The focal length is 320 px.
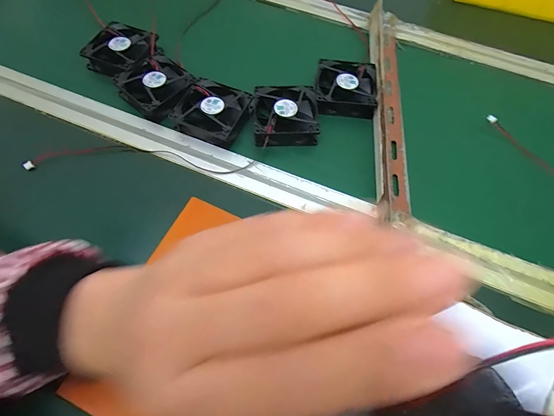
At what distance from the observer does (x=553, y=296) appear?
1.075 ft

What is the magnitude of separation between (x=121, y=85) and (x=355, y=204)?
33.1 cm

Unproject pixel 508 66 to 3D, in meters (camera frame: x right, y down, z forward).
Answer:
(0.348, -0.213, 0.487)

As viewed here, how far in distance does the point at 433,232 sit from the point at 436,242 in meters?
0.013

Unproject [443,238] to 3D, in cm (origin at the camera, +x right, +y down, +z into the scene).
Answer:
(18.2, 3.4, 35.4)

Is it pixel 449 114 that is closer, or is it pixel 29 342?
pixel 29 342

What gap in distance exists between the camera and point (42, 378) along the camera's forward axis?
8.17 inches

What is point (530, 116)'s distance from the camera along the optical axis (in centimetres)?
48.0

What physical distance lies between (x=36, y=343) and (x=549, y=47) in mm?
839

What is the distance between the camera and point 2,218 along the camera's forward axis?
0.443 metres

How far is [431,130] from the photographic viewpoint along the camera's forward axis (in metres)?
0.520

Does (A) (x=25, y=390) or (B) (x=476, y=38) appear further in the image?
(B) (x=476, y=38)

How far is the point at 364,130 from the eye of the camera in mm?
423

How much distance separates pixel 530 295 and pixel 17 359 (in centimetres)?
42.6

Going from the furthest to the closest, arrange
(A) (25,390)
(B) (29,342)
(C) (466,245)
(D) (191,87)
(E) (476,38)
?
(E) (476,38), (D) (191,87), (C) (466,245), (A) (25,390), (B) (29,342)

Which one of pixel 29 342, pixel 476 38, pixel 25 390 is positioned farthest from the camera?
pixel 476 38

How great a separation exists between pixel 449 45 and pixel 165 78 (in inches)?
16.91

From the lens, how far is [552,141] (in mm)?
473

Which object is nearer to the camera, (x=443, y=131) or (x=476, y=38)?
(x=443, y=131)

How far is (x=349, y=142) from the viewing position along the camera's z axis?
0.419m

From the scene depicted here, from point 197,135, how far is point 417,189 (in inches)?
14.47

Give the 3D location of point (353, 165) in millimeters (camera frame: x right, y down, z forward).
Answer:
(99, -55, 421)

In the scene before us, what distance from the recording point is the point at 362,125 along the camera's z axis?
426mm
